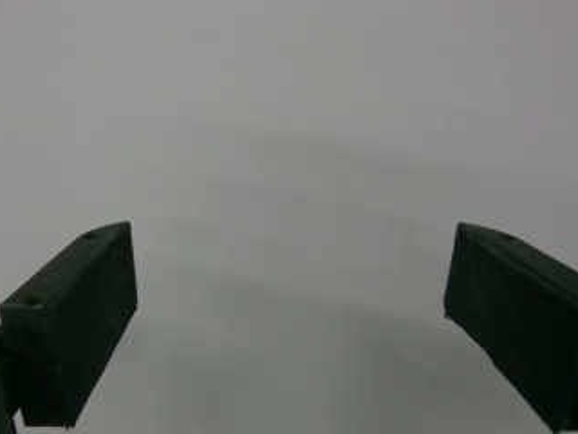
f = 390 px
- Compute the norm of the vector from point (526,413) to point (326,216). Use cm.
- 8.0cm.
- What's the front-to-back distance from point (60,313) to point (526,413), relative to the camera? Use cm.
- 5.1cm.
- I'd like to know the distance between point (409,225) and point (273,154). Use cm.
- 5.8cm.
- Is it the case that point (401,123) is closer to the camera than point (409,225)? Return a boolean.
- False
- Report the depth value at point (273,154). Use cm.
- 15.8cm.
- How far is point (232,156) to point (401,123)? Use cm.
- 7.4cm.
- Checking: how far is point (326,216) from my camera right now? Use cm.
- 14.3cm.
